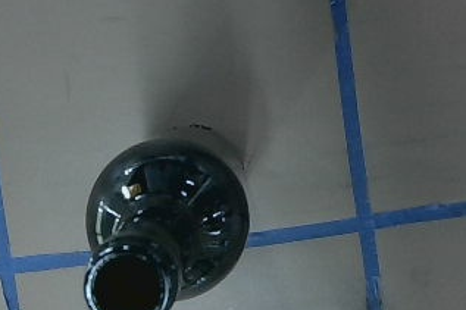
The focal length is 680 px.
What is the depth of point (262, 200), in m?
0.450
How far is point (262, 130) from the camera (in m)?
0.446
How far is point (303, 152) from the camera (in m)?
0.447
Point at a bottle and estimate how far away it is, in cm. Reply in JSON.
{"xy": [168, 204], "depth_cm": 26.8}
